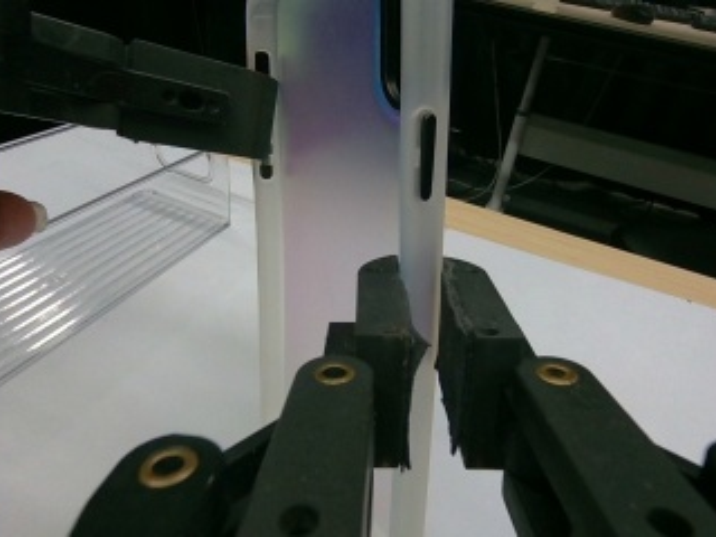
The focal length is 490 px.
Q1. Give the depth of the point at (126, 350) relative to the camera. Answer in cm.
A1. 28.1 centimetres.

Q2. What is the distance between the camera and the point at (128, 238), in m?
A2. 0.366 metres.

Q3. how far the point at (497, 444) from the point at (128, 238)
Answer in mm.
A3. 350 millimetres.

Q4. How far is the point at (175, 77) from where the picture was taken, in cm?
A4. 10.2 centimetres.

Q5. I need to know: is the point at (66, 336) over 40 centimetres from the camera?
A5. No.

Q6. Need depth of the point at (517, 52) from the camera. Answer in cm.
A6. 157.7 centimetres.

